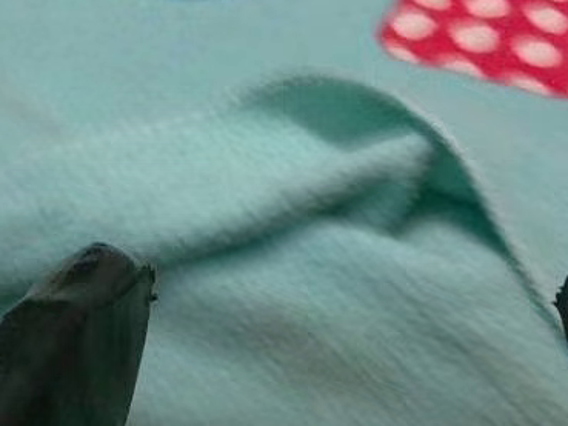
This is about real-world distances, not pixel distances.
Find the distance between point column 122, row 236 and point column 111, row 17. Roughly is fine. Use a full sentence. distance from point column 122, row 236 to point column 111, row 17 is roughly 15 cm
How far is point column 122, row 236 from me, looking through this camera? Roughly is fine. Use a full sentence. Point column 122, row 236 lies at roughly 16 cm from the camera.
Do you think point column 73, row 234 or point column 33, row 422 is closer to the camera? Use a full sentence. Checking point column 73, row 234 against point column 33, row 422, the one with less depth is point column 33, row 422.
quick q: point column 525, row 423 farther from cam than point column 111, row 17? Write 1 for yes and 0 for no. 0
Say whether point column 185, row 179 is located less than 7 cm from the camera that shot this. Write 1 for yes and 0 for no. 0
Quick sanity check: point column 239, row 311 more than 6.8 cm out from the camera? Write 1 for yes and 0 for no. 1
What distance is there between point column 33, row 422 and point column 525, row 423? Roughly is fine. Use a full sentence. A straight line from point column 33, row 422 to point column 525, row 423 would be 12 cm long.
